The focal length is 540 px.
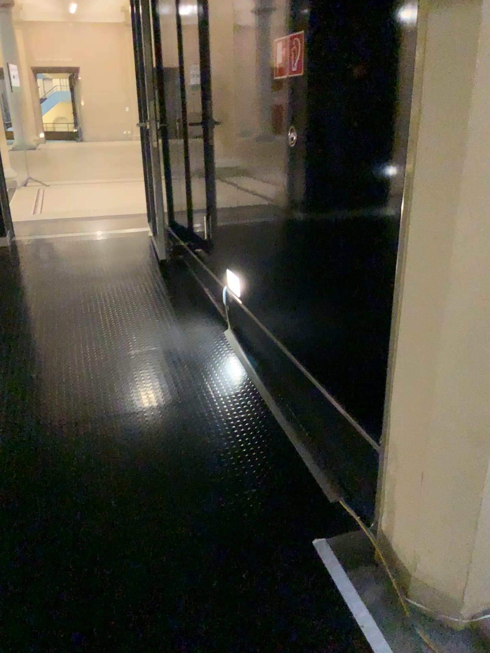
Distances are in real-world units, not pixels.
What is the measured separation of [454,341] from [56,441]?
1.75 meters

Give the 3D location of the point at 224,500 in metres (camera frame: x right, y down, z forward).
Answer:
(-0.07, 0.69, 2.06)

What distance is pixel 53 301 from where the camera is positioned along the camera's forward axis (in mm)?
3920

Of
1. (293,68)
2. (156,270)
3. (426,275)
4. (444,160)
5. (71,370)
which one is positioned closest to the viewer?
(444,160)

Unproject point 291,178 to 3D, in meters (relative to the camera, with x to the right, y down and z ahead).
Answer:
(0.20, -0.60, 2.32)

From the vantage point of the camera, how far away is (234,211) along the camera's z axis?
4332 mm

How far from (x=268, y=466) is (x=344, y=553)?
469 millimetres

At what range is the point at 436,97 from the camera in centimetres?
134

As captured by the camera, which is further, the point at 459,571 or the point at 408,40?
the point at 459,571

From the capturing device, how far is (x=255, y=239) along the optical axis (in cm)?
273

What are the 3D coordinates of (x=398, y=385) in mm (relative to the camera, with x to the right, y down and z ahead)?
(488, 208, 1715)

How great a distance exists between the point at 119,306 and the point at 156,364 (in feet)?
3.10

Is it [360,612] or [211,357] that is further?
[211,357]

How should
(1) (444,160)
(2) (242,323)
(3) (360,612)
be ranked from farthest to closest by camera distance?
1. (2) (242,323)
2. (3) (360,612)
3. (1) (444,160)

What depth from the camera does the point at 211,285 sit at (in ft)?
12.5

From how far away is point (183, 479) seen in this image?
2166 millimetres

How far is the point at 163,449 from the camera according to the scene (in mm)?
2342

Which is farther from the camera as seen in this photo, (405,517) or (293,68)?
(293,68)

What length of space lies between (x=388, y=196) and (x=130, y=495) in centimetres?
143

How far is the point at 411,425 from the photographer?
1684mm

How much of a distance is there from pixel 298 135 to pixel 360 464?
1308mm

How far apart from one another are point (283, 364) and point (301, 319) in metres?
0.41

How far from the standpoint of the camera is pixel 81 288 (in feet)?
13.7
